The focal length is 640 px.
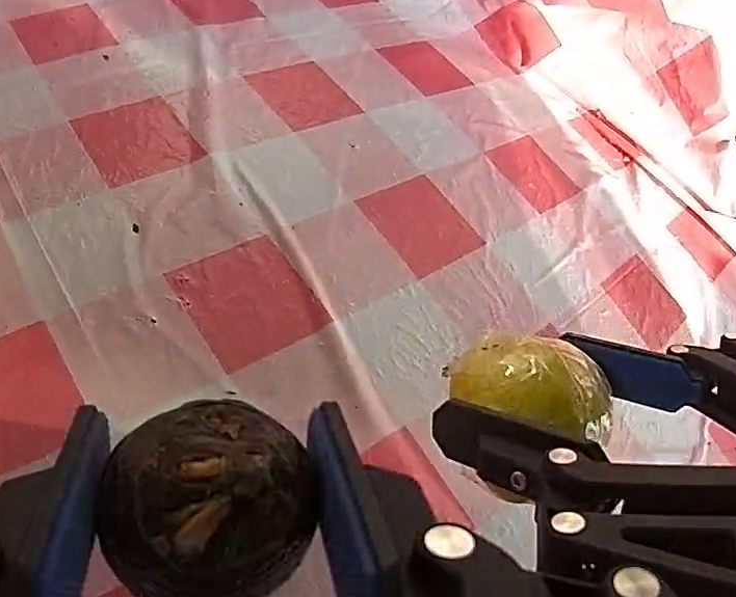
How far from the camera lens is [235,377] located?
0.26 meters

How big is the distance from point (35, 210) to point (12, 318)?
0.199 feet

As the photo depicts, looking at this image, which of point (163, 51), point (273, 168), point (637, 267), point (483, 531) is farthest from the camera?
point (637, 267)

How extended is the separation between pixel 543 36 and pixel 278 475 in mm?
467

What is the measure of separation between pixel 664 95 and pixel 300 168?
29.2 cm

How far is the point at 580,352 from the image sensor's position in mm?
204

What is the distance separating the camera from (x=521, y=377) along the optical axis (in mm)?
189

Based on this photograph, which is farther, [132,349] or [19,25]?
[19,25]

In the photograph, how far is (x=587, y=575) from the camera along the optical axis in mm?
116

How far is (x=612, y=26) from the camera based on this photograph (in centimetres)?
42.9

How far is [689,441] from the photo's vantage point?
0.33 meters

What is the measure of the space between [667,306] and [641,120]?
152mm

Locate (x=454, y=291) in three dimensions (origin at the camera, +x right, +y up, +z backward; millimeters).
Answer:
(45, 3, -328)

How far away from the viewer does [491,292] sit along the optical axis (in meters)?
0.34

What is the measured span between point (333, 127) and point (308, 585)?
254 mm

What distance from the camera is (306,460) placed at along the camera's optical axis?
0.369 feet

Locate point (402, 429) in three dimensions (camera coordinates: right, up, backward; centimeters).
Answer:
(1.6, -5.6, -27.3)

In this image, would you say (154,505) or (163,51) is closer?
(154,505)

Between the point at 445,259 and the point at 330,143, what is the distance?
0.09 meters

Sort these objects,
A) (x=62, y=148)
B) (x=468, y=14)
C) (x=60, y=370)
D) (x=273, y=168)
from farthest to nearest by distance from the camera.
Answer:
1. (x=468, y=14)
2. (x=273, y=168)
3. (x=62, y=148)
4. (x=60, y=370)

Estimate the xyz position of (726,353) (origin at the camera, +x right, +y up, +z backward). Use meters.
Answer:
(0.133, -0.021, -0.209)

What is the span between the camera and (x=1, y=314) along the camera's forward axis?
234mm

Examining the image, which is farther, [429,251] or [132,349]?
[429,251]
